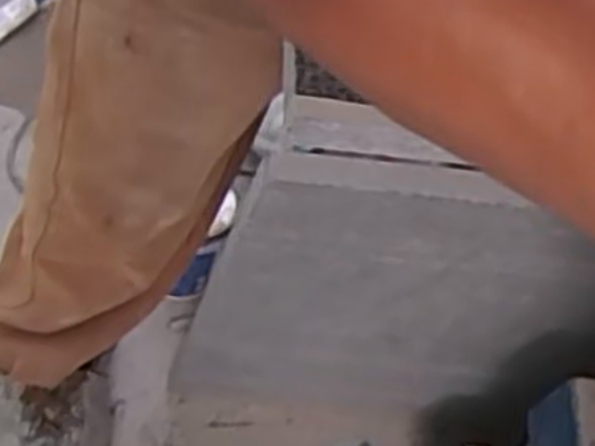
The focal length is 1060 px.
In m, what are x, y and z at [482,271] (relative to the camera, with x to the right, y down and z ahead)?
(0.112, 0.030, 0.684)

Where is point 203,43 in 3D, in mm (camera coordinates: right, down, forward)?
(-53, -101, 589)

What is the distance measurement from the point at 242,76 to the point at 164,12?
61 mm

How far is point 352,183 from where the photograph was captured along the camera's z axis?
568mm

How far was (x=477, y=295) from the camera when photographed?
732 millimetres

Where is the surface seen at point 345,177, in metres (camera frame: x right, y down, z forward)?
(0.024, -0.024, 0.566)

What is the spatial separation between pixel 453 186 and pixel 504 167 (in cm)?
25.8

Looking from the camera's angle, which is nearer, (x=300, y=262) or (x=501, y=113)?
(x=501, y=113)

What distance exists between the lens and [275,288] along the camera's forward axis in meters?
0.718

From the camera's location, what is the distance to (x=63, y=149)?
2.271 ft

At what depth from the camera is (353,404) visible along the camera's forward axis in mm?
1135

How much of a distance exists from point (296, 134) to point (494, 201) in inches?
8.33

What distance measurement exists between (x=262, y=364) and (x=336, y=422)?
189 millimetres

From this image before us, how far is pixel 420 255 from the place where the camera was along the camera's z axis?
661 mm

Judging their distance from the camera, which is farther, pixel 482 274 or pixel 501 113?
pixel 482 274

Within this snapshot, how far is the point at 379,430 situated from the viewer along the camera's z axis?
112.9cm

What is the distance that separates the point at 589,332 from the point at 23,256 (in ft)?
1.475

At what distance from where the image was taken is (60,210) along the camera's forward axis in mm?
743

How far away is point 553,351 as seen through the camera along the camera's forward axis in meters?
0.867

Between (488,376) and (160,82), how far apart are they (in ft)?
1.512
